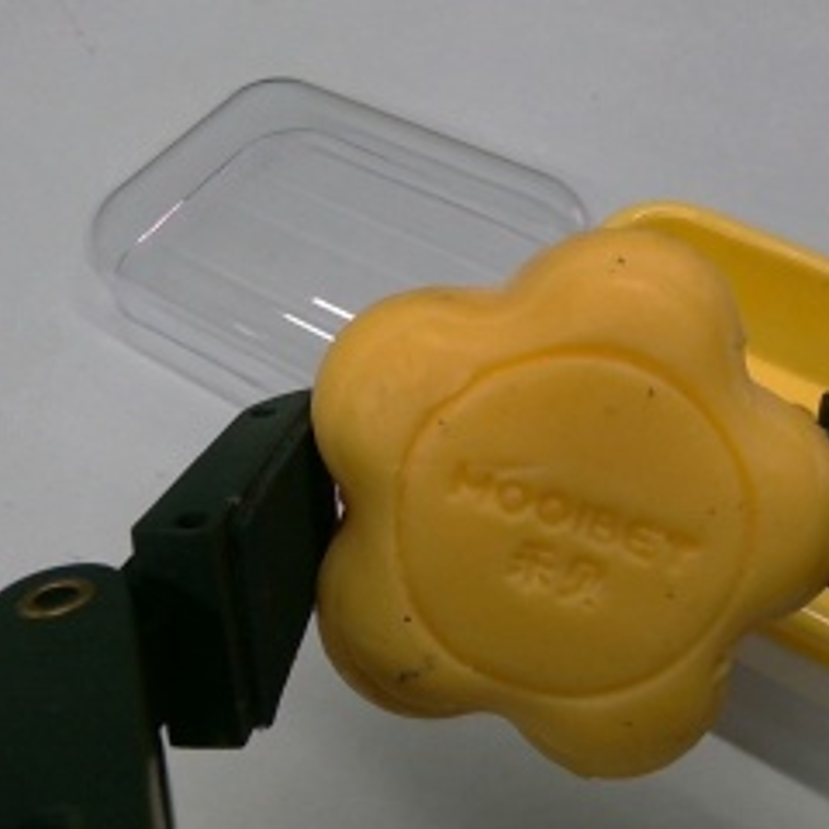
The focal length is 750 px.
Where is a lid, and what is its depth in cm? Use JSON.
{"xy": [312, 208], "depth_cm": 24.1}
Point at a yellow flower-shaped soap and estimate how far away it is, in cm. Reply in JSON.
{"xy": [595, 495], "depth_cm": 7.4}
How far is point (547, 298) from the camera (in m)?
0.073
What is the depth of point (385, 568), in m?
0.078
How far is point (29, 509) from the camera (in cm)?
18.6
